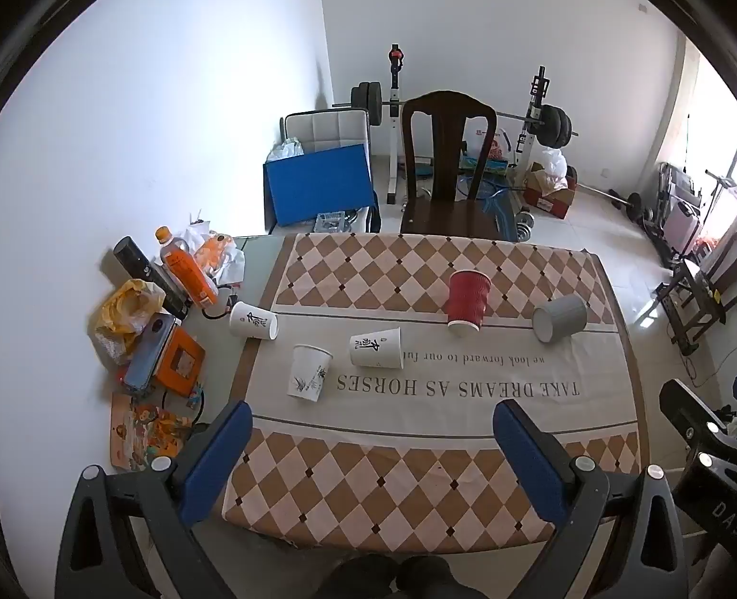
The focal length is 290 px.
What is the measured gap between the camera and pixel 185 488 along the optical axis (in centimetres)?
5.9

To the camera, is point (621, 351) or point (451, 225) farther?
point (451, 225)

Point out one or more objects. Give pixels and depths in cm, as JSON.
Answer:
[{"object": "dark wooden chair", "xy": [445, 164], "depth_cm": 122.6}, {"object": "checkered tablecloth", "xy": [417, 474], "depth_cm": 41.8}, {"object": "black can", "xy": [147, 274], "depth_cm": 49.5}, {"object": "orange box", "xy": [171, 357], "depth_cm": 46.3}, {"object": "grey ribbed cup", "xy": [560, 318], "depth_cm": 48.5}, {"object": "yellow bag", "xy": [126, 310], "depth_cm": 44.5}]

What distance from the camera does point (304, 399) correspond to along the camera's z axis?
1.669 feet

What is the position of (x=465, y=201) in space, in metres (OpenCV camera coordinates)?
(0.491, -0.504, 1.376)

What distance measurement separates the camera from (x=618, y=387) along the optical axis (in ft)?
1.493

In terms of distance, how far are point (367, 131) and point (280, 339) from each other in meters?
1.076

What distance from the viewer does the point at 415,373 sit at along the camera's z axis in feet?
1.728

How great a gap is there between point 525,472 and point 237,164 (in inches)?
44.67

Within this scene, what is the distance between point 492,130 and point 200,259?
1.252m

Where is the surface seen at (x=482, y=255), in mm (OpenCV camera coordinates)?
(286, -114, 691)

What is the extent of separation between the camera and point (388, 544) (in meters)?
0.347

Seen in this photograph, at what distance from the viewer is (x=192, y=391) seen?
519 millimetres

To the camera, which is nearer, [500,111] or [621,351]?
[621,351]

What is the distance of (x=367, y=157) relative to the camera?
1.253 metres

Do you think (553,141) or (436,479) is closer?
(436,479)

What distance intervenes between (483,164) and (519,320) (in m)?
0.957

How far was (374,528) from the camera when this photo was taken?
366 mm
